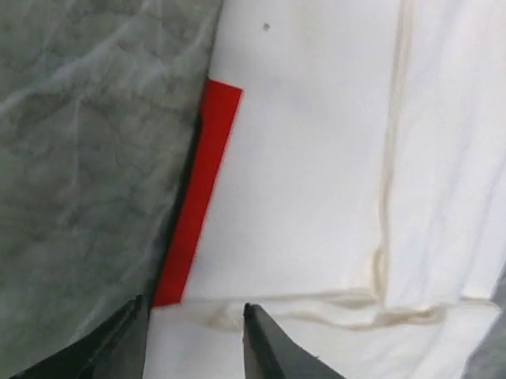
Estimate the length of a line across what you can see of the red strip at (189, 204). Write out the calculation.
Real size ≈ 8.8 cm
Edges: (160, 305), (225, 84)
Size in pixels = √((225 - 160)² + (305 - 84)²) = 230 px
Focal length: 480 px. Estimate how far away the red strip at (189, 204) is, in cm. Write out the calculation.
Distance from the camera = focal length · real size / size in pixels = 480 · 8.8 / 230 = 18.4 cm
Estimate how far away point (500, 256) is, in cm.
32.2
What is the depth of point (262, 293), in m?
0.220
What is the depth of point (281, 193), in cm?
20.1
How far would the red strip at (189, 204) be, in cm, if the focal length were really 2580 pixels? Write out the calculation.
Distance from the camera = focal length · real size / size in pixels = 2580 · 8.8 / 230 = 98.7 cm
